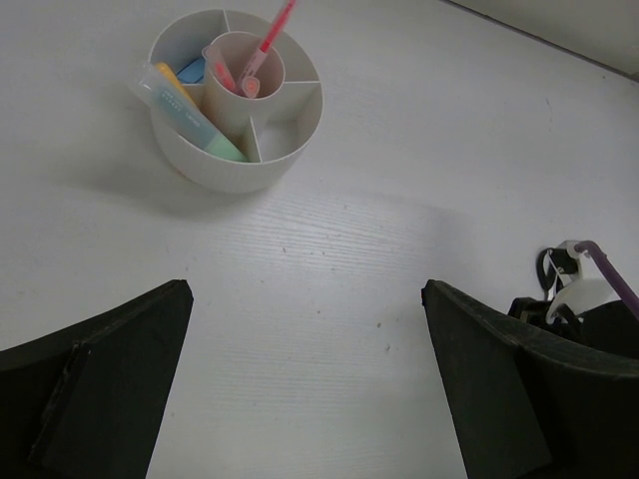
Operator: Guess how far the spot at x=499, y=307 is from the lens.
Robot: Around 49.0 cm.
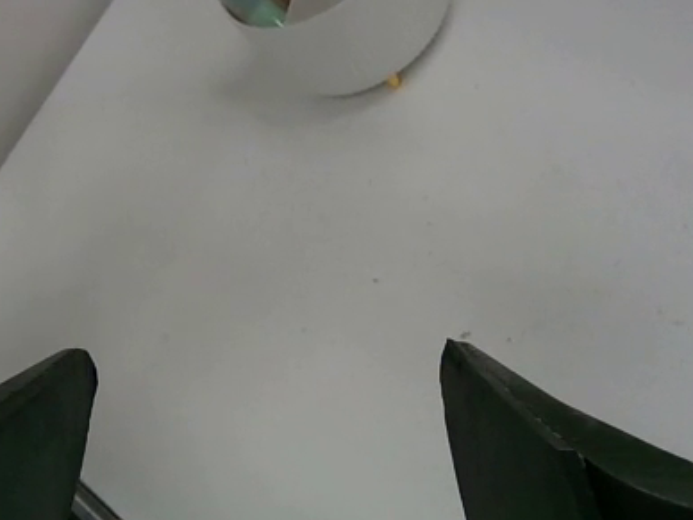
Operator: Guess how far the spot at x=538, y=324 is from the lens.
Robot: Around 38.9 cm.
